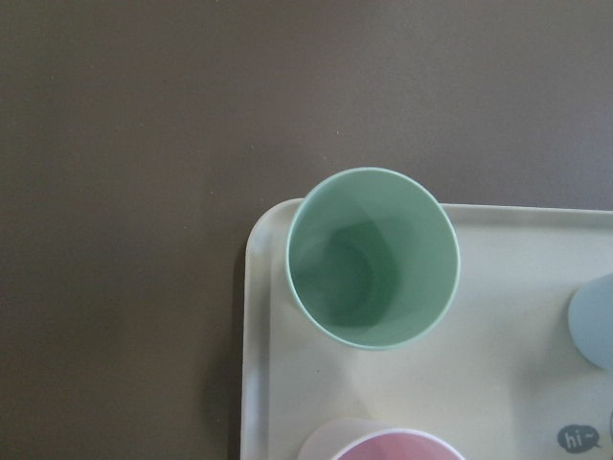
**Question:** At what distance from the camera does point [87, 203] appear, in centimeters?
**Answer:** 25.7 centimeters.

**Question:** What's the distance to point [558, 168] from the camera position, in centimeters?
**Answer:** 31.1 centimeters.

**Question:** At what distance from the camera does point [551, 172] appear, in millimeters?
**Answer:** 310 millimeters.

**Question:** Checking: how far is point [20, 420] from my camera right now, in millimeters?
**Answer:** 228 millimeters.

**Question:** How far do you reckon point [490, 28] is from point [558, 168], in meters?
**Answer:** 0.115 meters.

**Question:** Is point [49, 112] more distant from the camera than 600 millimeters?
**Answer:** No.

